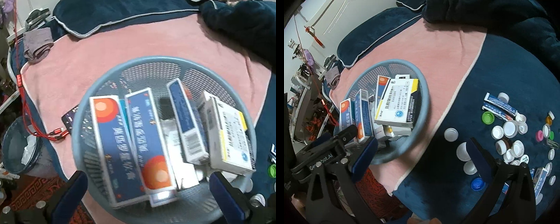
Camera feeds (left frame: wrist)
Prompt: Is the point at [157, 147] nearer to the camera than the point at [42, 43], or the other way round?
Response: The point at [157, 147].

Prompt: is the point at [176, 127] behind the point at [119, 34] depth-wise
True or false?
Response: False.

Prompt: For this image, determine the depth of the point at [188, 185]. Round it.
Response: 6 in.

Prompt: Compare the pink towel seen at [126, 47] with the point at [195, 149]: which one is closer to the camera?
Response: The point at [195, 149].

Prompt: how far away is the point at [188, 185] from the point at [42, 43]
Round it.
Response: 18 in.

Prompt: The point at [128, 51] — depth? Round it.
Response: 13 in.

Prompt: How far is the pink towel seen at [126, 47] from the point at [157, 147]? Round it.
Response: 11 in.

